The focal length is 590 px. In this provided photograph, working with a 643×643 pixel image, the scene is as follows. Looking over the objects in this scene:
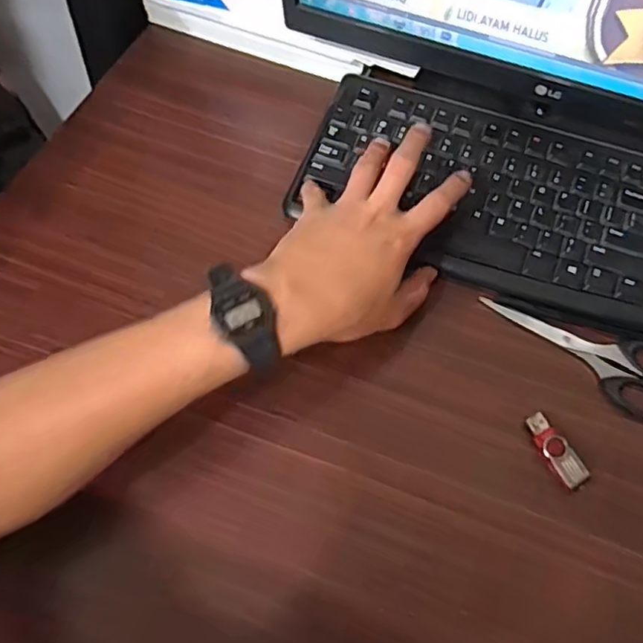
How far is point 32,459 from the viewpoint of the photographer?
329 mm

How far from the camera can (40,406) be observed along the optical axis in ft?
1.087

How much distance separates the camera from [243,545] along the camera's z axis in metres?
0.397

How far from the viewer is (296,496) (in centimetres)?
40.3

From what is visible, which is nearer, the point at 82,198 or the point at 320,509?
the point at 320,509

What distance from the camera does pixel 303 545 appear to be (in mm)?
394

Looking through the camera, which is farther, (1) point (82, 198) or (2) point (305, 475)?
(1) point (82, 198)

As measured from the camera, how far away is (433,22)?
0.416 m

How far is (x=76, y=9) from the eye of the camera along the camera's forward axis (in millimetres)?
605

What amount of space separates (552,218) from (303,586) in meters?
0.315

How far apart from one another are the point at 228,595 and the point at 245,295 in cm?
19.1

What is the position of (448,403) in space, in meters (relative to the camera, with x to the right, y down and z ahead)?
(0.091, 0.056, 0.402)

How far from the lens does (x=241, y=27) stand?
1.760 feet

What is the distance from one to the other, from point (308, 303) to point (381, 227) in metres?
0.076

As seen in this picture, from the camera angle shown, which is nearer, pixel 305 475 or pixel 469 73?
pixel 305 475

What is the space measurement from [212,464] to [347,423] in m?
0.091

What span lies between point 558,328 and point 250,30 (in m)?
0.378

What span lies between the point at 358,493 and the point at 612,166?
1.066 ft

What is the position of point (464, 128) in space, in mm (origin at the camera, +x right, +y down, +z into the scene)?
(124, -163, 475)

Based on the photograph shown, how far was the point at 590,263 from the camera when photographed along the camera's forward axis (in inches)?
16.56

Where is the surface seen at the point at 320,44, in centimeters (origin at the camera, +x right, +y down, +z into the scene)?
(0.3, -24.5, 51.1)
